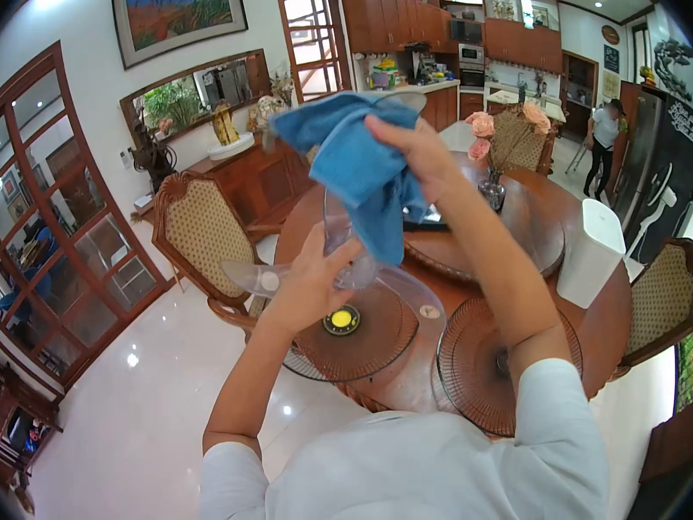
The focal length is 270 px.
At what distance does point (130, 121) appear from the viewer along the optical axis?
125.0 centimetres

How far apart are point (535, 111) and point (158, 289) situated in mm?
2809

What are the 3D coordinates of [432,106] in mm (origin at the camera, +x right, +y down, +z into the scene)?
(1333, -2367, 3483)

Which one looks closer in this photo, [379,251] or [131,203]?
[379,251]

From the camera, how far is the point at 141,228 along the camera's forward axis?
1.808 metres

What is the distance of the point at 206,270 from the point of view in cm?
103.6

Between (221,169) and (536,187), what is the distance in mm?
2109

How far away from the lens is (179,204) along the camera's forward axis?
0.953 m

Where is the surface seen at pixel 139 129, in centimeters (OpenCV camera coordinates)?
(-141.3, -90.4, 125.1)

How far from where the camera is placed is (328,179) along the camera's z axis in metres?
0.218

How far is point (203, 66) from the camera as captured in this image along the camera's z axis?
1.584 metres

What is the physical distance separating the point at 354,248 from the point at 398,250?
0.053 metres

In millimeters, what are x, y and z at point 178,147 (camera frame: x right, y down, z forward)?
(-1322, -889, 1666)

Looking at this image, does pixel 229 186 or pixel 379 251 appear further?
pixel 229 186

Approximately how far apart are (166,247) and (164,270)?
1.545 metres

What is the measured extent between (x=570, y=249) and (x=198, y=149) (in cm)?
247.6

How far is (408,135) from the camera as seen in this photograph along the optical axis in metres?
0.224

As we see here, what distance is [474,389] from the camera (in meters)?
0.566

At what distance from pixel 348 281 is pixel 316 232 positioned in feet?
0.240

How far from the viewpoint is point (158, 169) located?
1.525 metres
